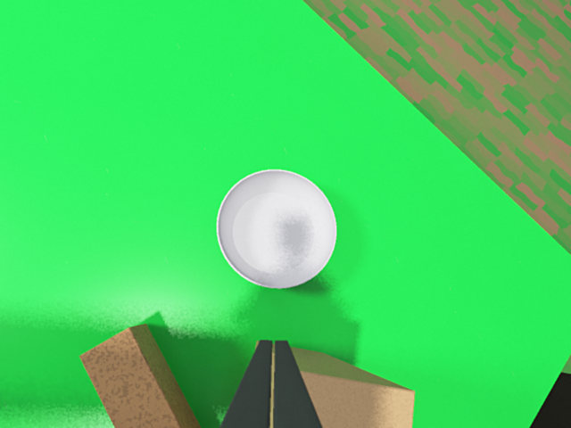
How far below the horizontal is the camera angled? 72°
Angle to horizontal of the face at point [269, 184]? 49°
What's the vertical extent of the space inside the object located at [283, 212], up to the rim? 26 millimetres
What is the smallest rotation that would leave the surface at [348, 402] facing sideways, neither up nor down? 90°
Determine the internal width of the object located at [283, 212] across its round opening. 116 millimetres
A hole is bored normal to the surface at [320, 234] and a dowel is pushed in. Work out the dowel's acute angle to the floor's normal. 46°
